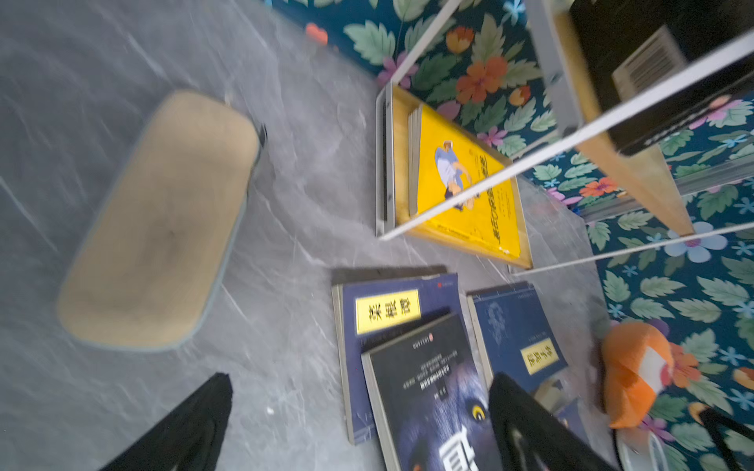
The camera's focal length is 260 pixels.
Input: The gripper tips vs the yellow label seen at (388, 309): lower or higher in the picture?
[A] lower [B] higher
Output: [A]
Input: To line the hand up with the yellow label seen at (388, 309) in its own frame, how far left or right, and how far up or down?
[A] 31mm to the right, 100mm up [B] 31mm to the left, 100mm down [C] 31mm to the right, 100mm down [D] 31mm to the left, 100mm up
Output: [C]
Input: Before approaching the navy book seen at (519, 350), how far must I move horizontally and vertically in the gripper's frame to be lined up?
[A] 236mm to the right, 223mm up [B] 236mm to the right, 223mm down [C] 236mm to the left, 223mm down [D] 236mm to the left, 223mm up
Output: [B]
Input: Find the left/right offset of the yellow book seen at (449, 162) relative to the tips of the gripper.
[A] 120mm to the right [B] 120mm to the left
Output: [A]
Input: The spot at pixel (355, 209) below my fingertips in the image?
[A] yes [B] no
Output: [B]
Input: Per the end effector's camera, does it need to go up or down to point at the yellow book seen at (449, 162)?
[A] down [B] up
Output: [B]
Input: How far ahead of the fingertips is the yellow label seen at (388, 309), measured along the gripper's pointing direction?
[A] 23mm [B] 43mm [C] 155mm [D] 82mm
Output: [C]
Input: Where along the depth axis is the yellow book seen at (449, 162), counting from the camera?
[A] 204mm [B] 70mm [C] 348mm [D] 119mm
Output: [C]
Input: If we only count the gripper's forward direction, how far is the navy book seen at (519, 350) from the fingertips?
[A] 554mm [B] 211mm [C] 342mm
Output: [B]
